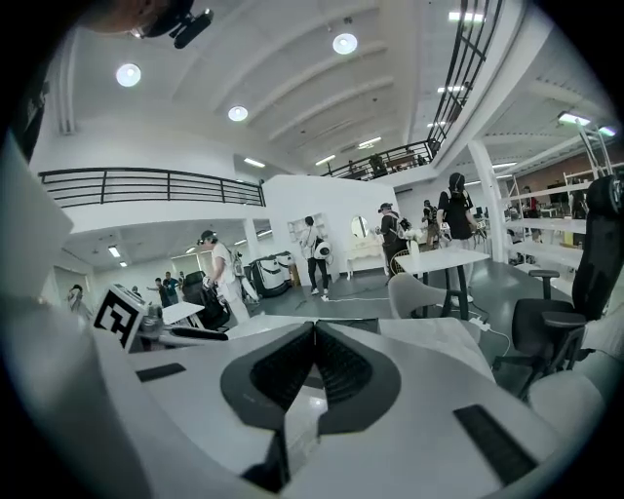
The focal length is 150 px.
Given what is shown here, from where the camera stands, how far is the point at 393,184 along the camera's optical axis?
4.433 m

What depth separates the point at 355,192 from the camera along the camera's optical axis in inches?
143.52

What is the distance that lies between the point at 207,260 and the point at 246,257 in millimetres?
2215

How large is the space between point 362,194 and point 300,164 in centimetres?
529.4

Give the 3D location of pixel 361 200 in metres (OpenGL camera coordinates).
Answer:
(1.208, 1.262, -3.618)

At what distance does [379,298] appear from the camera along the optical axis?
7.743 feet

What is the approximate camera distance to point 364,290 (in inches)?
112.30

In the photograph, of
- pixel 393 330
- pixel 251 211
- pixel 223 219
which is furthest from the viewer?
pixel 251 211

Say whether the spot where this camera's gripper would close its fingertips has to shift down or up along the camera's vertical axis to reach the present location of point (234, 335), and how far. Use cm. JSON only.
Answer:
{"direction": "down", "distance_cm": 46.4}

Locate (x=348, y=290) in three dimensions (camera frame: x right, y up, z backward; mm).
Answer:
(730, -907, -3057)

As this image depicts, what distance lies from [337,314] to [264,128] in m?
7.004

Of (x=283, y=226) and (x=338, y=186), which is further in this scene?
(x=283, y=226)

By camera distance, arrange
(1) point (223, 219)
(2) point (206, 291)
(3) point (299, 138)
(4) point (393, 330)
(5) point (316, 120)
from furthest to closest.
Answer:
(3) point (299, 138)
(5) point (316, 120)
(1) point (223, 219)
(2) point (206, 291)
(4) point (393, 330)

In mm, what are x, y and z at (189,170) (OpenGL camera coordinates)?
(-3370, 2129, -2974)

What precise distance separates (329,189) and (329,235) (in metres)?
1.272

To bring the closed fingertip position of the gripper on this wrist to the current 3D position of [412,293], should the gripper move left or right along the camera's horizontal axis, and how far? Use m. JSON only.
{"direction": "right", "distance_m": 0.680}

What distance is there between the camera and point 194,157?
10.148ft

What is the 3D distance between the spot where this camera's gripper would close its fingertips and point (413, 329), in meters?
0.586

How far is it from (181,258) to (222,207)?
4855 millimetres

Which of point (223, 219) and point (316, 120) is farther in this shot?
point (316, 120)

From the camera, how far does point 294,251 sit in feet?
14.591

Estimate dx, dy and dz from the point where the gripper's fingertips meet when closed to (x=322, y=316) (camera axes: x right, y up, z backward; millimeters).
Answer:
(132, -1059, -2189)

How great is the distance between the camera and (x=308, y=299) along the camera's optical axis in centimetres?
309.7

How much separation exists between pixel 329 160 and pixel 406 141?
4216 mm

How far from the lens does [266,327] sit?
2.578ft

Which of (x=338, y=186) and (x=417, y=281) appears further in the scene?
(x=338, y=186)

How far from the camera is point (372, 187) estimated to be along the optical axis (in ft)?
11.394
